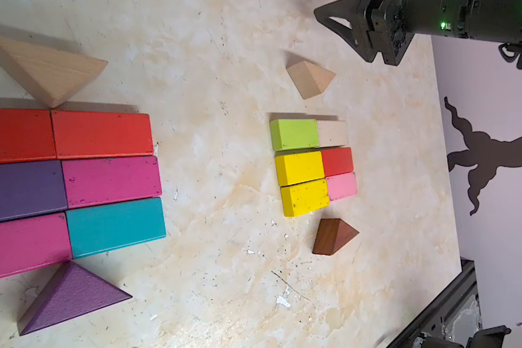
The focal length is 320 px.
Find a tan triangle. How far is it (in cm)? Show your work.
Pixel: (49, 67)
Edge pixels: (37, 100), (49, 48)
Size in the image = √((49 − 37)² + (100 − 48)²) = 53 px
Real size ≈ 3.0 cm
Depth = focal length × real size ÷ size in the image = 320 × 3.0 ÷ 53 = 18.1 cm
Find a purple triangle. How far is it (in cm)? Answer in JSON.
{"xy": [71, 296], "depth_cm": 18.3}
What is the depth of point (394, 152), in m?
0.52
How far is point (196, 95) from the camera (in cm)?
27.9
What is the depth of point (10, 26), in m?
0.20
